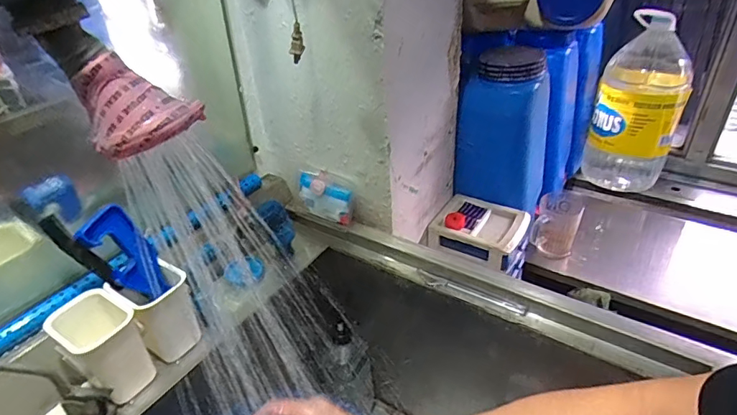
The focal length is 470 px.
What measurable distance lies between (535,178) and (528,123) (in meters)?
0.14

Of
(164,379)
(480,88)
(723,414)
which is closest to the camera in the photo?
(723,414)

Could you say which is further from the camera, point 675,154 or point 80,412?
point 675,154

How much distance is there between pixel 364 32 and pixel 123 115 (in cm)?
40.7

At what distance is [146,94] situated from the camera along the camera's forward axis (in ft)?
0.93

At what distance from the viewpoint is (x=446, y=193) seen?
95.8 cm

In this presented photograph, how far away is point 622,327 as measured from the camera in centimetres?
57.8

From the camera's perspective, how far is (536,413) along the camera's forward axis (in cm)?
38.0

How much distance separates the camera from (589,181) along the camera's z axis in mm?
1243

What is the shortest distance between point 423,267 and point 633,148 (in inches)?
29.60

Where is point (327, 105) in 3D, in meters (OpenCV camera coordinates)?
(-0.062, -0.156, 0.721)

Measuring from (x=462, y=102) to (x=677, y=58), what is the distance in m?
0.68

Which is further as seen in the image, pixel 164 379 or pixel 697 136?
pixel 697 136

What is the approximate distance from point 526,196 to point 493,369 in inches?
14.58

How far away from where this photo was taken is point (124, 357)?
0.55m

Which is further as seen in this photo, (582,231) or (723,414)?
(582,231)

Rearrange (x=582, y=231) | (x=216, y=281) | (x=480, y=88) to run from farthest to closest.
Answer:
(x=582, y=231) > (x=480, y=88) > (x=216, y=281)

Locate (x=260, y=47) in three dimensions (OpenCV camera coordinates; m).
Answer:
(-0.170, -0.252, 0.740)

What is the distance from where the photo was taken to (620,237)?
116.2cm

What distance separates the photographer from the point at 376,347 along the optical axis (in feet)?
2.81

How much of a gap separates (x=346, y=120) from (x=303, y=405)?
1.395ft

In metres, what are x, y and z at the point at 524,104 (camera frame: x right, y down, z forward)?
(0.289, -0.192, 0.877)

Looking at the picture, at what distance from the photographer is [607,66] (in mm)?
1161
